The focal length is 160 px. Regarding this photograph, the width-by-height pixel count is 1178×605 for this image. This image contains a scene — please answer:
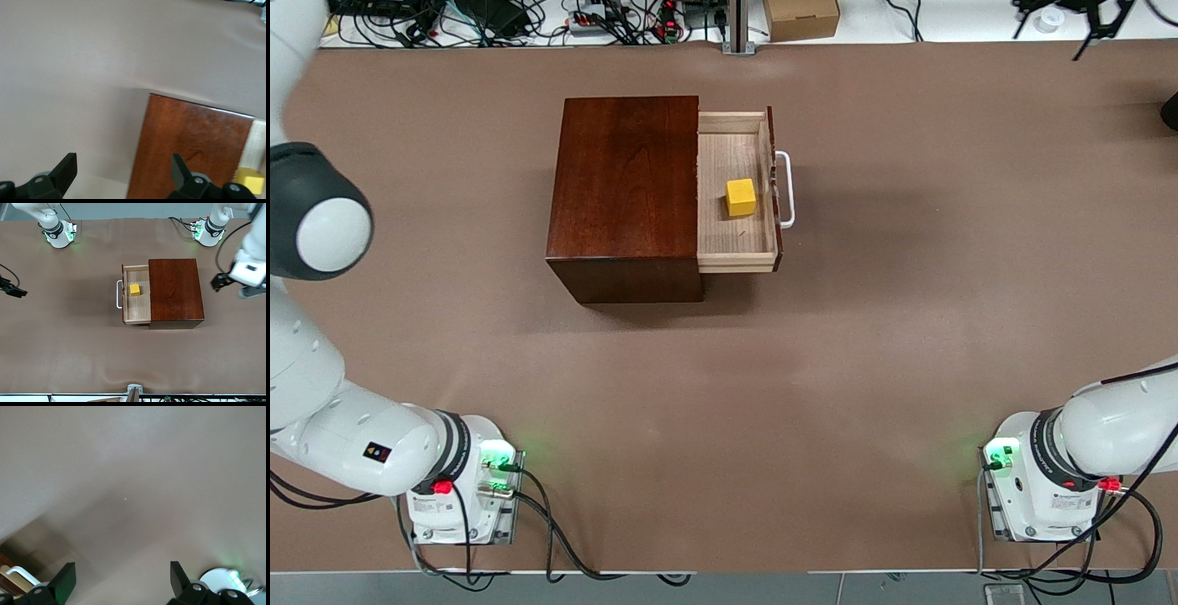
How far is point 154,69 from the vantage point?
605 millimetres

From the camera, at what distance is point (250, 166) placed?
0.605 m

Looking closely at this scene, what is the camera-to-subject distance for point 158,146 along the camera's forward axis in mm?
418

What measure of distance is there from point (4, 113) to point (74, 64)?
0.390m

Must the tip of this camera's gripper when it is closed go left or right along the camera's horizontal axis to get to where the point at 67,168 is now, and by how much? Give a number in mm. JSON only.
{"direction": "left", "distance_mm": 43}

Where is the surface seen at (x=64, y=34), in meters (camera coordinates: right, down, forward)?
(-0.273, -0.262, 0.631)

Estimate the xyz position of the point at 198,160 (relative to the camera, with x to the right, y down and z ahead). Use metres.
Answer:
(0.165, 0.152, 0.410)

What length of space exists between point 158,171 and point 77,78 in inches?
18.22

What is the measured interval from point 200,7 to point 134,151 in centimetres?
59.2

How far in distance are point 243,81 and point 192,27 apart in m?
0.266

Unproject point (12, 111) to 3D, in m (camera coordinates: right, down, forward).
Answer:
(-0.528, 0.044, 0.696)

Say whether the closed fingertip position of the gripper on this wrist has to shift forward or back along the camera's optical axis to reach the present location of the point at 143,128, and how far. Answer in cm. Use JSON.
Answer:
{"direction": "forward", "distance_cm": 25.4}

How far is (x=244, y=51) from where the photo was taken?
0.561 m

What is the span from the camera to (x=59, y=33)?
63.3 cm

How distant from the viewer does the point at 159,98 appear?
1.326ft

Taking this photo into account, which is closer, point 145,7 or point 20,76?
point 145,7

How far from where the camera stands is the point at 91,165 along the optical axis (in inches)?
26.82

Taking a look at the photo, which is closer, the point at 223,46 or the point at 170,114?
the point at 170,114

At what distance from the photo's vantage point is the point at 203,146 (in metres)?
0.404

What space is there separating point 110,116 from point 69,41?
0.338 metres

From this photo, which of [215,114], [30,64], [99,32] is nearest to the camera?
[215,114]

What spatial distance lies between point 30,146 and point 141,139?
0.567 metres

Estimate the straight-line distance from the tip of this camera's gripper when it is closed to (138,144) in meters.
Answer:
0.266

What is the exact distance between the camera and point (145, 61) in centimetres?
60.6

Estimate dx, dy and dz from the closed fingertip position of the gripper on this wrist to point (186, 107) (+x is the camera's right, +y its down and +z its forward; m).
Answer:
(0.140, -0.048, 0.235)

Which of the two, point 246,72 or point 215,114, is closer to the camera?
point 215,114

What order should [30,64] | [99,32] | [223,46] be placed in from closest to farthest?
[223,46]
[99,32]
[30,64]
